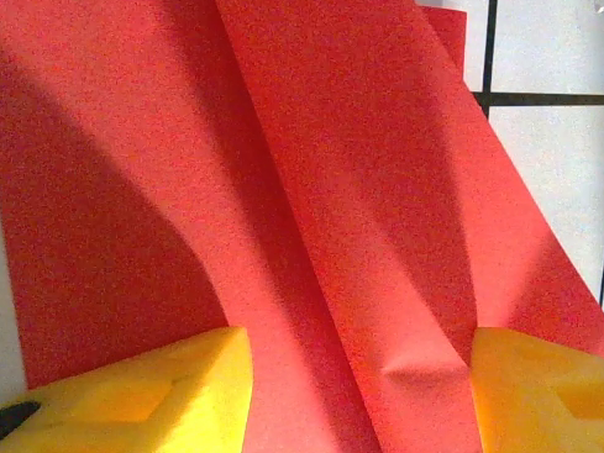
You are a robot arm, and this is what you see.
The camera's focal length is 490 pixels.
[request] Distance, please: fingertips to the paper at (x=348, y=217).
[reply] 28 mm
